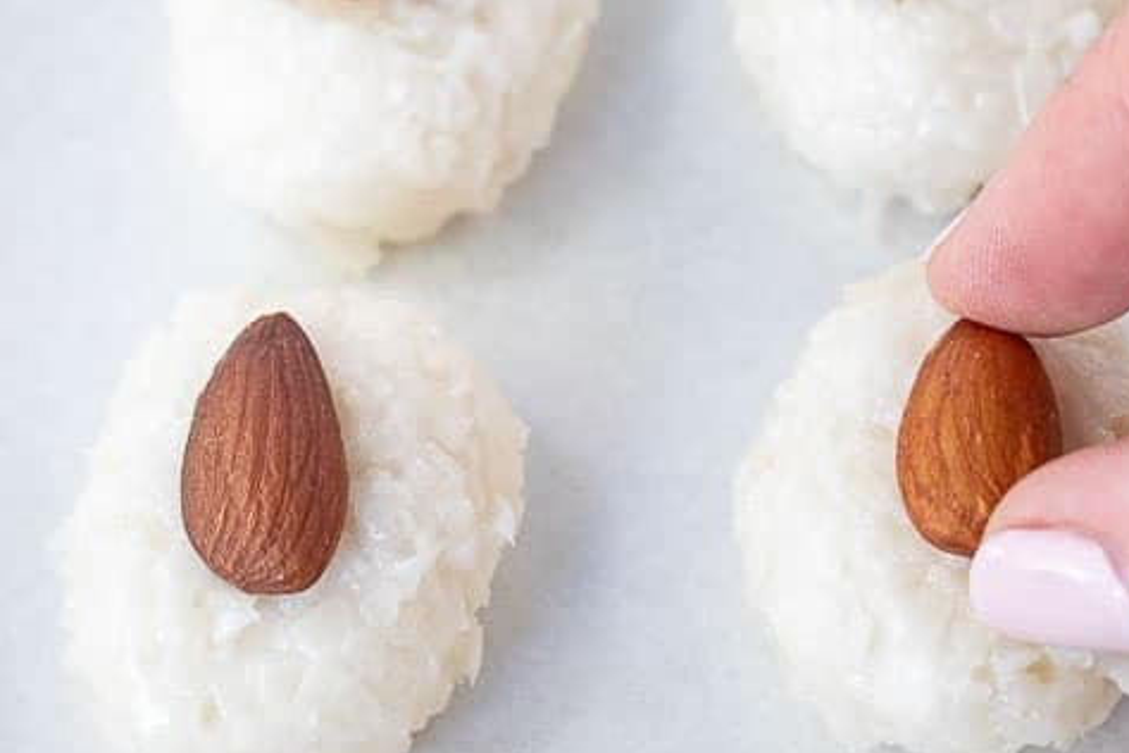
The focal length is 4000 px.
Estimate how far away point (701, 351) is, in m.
0.353
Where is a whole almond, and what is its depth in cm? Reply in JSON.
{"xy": [267, 463], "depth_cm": 32.2}
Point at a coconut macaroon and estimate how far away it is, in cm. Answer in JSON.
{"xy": [284, 544], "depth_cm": 32.1}
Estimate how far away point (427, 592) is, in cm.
32.7
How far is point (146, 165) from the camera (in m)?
0.364
